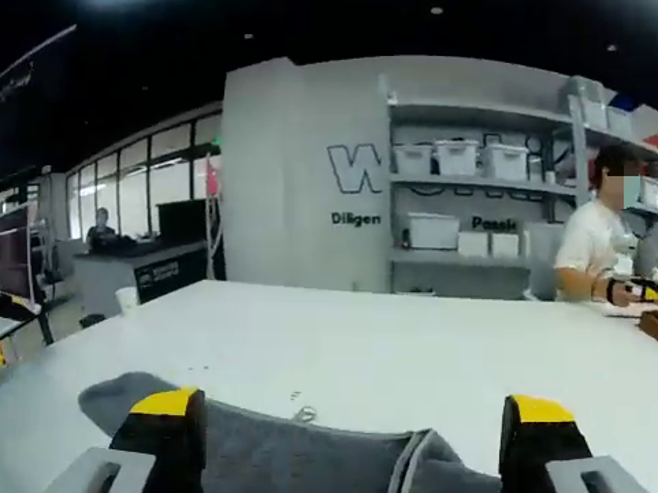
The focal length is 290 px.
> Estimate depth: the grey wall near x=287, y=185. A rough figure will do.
2.7 m
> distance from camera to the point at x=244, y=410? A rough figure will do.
0.4 m
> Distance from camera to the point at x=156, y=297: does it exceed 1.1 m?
Yes
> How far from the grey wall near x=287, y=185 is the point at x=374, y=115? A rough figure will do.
1.0 m
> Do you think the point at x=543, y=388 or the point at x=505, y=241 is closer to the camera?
The point at x=543, y=388
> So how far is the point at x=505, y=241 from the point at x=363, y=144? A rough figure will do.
1.5 m
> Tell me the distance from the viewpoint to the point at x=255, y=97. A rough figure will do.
2.6 m
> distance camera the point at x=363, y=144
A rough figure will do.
2.6 m
